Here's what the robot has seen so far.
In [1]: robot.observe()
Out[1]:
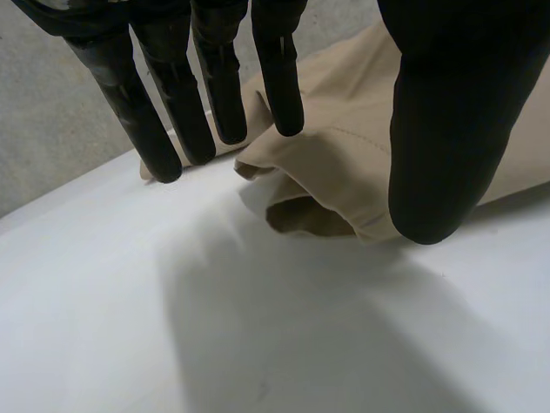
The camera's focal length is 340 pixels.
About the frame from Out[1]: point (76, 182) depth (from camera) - 544 millimeters.
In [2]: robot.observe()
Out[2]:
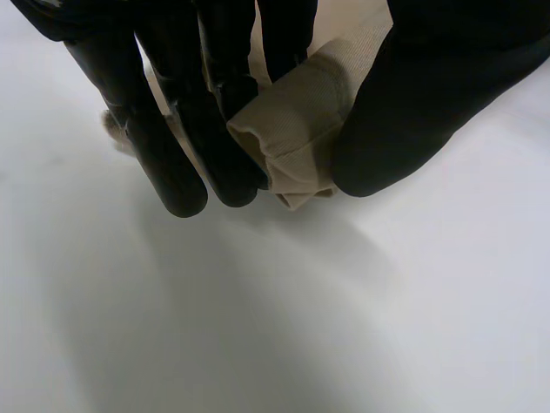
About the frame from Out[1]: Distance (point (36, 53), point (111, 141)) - 159 millimeters.
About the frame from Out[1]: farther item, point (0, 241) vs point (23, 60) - Point (23, 60).
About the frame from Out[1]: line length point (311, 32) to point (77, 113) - 440 millimeters.
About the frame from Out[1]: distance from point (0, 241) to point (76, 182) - 153 millimeters.
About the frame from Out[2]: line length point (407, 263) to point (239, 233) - 156 millimeters.
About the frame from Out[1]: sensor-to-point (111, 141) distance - 586 millimeters.
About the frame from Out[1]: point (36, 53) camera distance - 509 millimeters.
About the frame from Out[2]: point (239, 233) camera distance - 319 millimeters.
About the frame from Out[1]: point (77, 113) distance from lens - 554 millimeters.
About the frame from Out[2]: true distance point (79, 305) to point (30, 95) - 245 millimeters.
